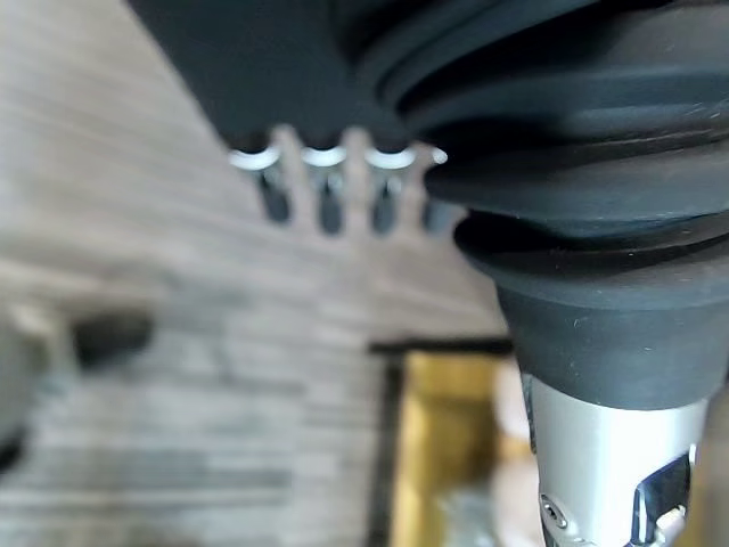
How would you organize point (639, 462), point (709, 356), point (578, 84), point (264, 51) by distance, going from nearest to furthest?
point (578, 84)
point (264, 51)
point (709, 356)
point (639, 462)

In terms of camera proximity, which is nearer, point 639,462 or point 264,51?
point 264,51

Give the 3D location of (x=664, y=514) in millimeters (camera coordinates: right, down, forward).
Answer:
(115, 87, 140)

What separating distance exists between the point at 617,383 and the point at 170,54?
5.54 inches

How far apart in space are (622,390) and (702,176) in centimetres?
6.8

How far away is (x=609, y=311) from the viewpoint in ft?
0.286

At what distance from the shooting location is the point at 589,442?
0.406 ft

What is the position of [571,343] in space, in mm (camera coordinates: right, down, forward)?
(56, 14, 101)

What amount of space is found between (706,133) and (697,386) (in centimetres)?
7.6

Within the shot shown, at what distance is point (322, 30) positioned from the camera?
0.221ft

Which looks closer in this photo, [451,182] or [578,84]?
[578,84]

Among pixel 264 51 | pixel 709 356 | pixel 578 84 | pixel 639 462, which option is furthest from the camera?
pixel 639 462

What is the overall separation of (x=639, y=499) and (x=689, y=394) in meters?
0.057

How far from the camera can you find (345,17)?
6.4 cm

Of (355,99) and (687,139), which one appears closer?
(687,139)

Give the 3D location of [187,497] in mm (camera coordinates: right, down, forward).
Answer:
(-303, 333, 586)

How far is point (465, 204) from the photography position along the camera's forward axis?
76 millimetres

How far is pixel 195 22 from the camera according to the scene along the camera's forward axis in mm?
69

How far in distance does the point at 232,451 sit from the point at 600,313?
0.664 metres

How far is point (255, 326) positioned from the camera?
638 millimetres

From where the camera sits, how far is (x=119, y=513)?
0.545 m

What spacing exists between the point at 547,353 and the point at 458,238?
0.147 feet

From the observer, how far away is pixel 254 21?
0.220ft
